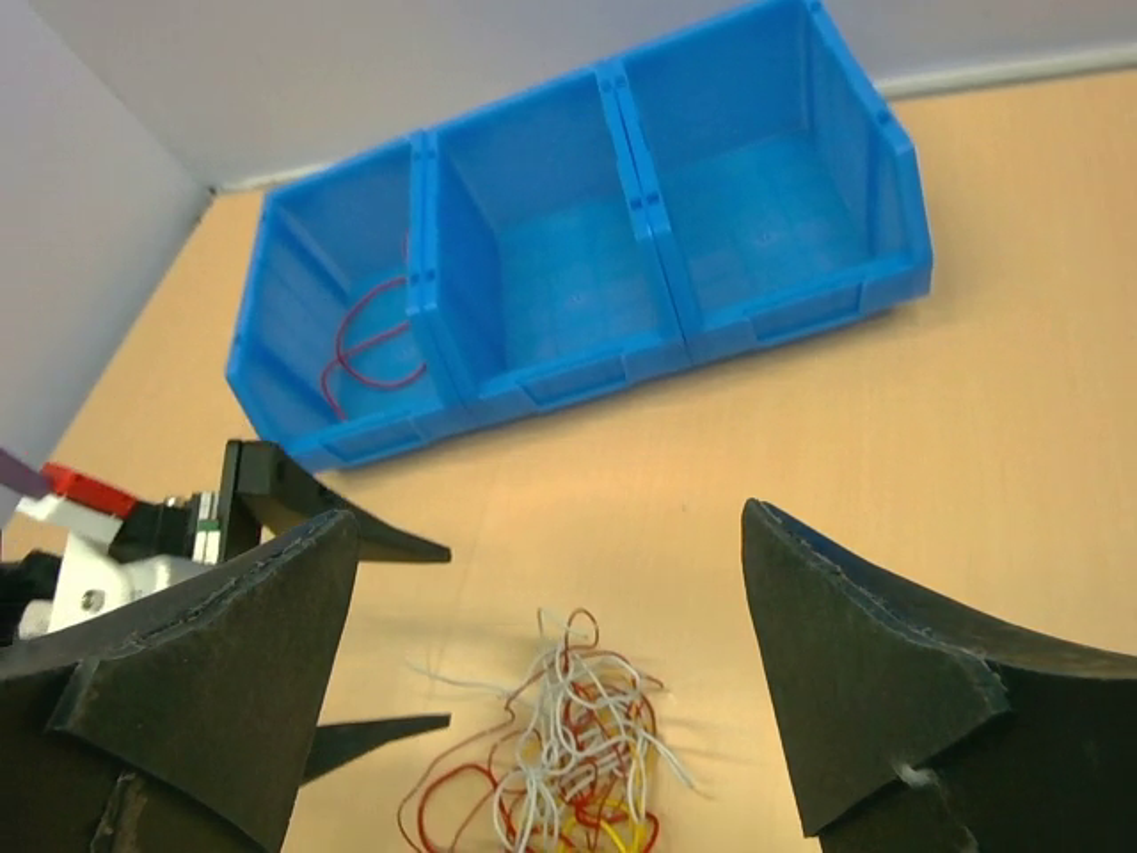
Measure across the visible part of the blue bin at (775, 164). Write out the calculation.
Actual span ≈ 14.7 cm
Edges: (649, 211), (902, 132)
Apparent span = sqrt((902 - 649)^2 + (211 - 132)^2) = 265 px
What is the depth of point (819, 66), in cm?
48.0
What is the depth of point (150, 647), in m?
0.077
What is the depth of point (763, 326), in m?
0.444
